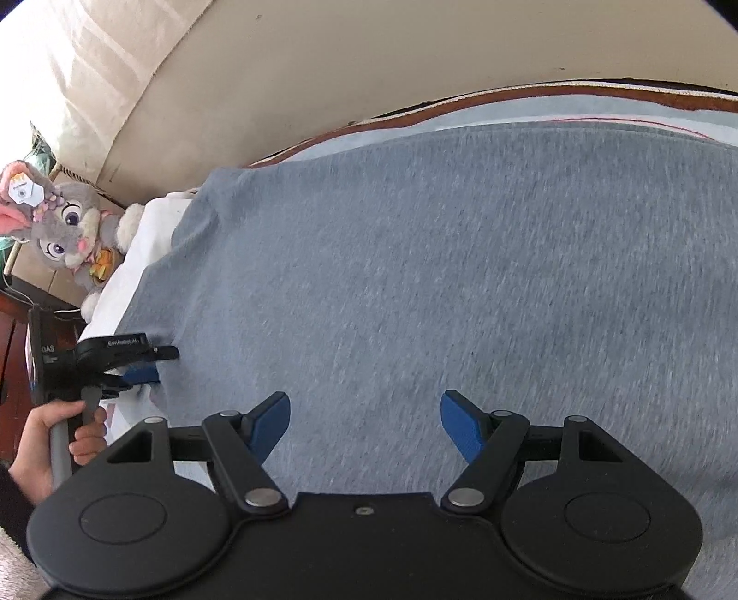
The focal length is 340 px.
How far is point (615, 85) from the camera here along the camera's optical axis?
16.2cm

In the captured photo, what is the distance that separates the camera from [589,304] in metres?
0.135

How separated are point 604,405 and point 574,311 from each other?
4.5cm

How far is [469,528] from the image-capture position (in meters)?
0.049

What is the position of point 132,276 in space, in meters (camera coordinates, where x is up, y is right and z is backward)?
(0.066, -0.349, -0.435)

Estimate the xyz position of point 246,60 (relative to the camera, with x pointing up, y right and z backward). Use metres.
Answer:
(0.272, -0.123, -0.273)

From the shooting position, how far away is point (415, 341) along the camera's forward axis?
7.16 inches

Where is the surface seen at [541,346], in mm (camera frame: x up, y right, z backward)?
(-12, 81, -144)

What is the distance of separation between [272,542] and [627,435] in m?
0.138

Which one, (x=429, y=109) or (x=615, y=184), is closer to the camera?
(x=615, y=184)

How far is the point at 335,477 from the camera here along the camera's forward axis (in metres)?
0.180

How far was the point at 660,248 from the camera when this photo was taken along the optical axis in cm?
11.9

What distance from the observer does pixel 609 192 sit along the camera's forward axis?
0.465ft

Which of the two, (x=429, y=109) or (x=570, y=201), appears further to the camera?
(x=429, y=109)

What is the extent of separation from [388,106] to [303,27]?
117mm

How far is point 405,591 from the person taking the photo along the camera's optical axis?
37mm

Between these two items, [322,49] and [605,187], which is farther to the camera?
[322,49]

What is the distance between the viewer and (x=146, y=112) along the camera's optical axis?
0.376 meters

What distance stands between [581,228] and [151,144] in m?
0.621

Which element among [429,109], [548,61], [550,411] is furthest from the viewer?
[429,109]

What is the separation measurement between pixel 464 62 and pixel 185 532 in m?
0.327

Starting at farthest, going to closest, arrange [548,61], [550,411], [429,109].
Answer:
[429,109], [548,61], [550,411]
